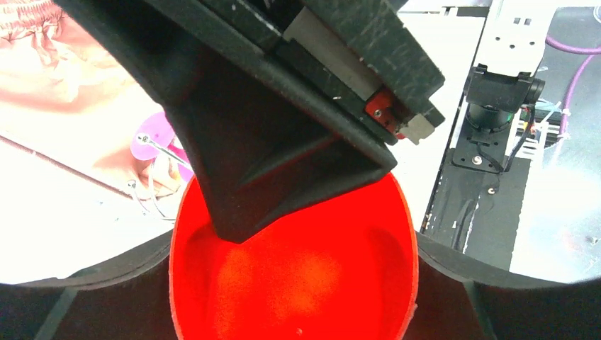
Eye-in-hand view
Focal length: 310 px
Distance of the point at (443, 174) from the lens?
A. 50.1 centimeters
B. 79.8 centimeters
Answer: A
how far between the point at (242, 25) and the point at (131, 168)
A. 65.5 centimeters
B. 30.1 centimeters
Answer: A
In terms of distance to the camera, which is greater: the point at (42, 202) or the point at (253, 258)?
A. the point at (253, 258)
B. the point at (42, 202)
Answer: B
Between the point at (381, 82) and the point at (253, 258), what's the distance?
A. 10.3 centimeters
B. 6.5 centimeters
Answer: A
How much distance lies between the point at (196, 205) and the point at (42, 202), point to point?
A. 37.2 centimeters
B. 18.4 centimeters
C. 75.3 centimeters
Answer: C
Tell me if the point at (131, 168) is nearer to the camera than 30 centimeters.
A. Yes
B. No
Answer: B
